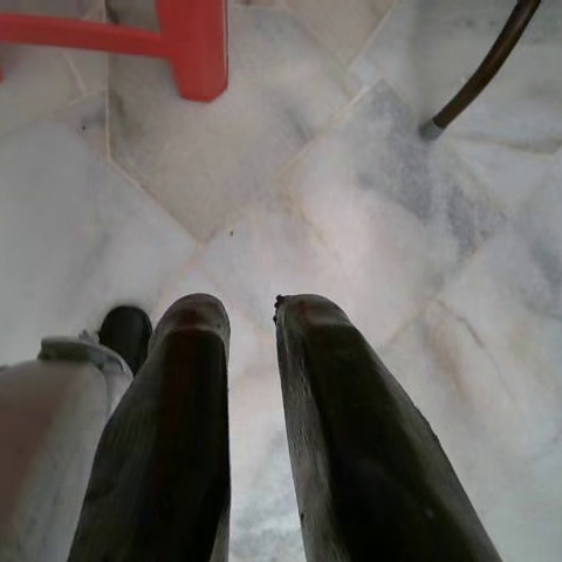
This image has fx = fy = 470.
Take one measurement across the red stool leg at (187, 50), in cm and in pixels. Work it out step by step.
Actual size ≈ 6.8 cm
Endpoints: (166, 51), (226, 49)
Apparent size = √((226 - 166)² + (51 - 49)²) = 60 px
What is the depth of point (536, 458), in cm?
67.5
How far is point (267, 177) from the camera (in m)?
0.635
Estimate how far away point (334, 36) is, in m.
0.637
